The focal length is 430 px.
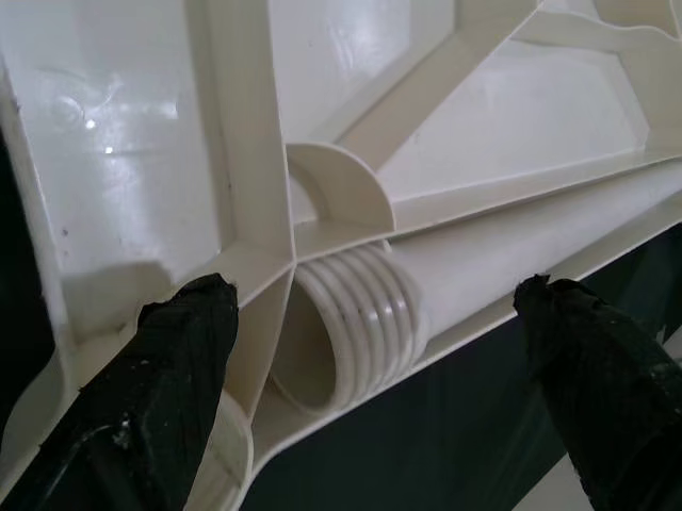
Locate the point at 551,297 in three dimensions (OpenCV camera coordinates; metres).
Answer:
(0.043, 0.009, 0.088)

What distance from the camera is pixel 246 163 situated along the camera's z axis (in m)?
0.122

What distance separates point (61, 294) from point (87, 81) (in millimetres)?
53

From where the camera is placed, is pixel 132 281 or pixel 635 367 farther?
pixel 132 281

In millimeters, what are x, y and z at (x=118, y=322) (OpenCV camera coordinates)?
(-58, 18, 113)

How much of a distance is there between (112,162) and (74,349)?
0.048 m

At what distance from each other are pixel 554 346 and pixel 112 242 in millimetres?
105

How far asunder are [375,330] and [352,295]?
1.2cm

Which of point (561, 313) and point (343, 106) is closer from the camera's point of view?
point (561, 313)

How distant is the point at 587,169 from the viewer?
0.859 feet

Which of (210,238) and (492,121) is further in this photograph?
(492,121)

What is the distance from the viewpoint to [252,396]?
11.2cm

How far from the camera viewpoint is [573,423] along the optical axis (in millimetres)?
78

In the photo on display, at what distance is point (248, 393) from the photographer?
114mm

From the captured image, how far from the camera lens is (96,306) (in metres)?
0.108

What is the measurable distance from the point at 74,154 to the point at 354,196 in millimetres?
81

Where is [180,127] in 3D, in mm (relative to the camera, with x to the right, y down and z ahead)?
(-46, -36, 123)

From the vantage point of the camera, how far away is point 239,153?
12.3cm

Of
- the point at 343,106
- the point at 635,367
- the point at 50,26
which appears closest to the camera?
the point at 635,367

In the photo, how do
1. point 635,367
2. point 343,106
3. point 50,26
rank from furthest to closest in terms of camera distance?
point 343,106 > point 50,26 > point 635,367

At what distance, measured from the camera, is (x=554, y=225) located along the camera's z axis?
0.674 ft

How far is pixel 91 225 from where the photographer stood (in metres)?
0.106
